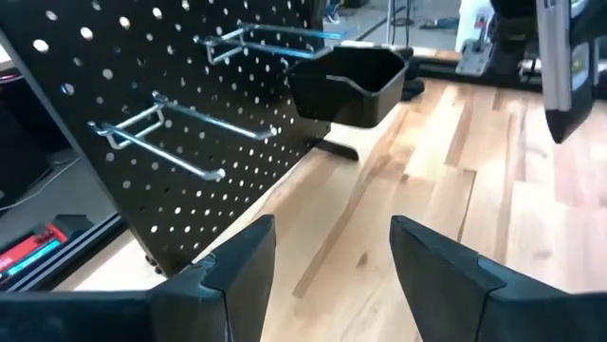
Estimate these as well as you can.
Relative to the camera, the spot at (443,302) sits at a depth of 7.3cm.
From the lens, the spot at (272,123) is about 35.6cm away.
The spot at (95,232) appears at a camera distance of 36.1cm.
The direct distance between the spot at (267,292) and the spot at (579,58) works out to 22.8cm.
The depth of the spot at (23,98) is 188.8cm.
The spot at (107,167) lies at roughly 21.7cm from the camera.
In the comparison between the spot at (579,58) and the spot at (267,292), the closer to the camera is the spot at (267,292).
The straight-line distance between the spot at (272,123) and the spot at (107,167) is 18.0cm.
